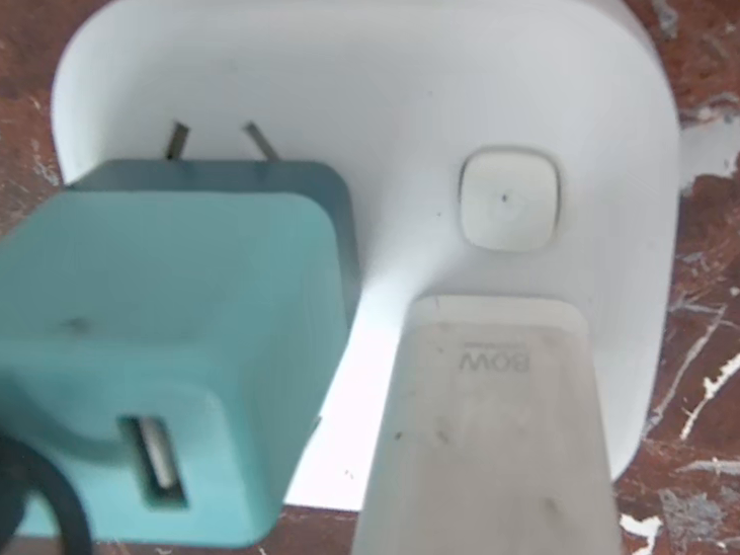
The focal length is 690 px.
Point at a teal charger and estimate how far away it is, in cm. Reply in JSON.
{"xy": [143, 332], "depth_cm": 6.9}
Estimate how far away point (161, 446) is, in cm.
7.0
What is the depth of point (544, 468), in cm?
8.4
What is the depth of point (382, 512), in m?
0.079
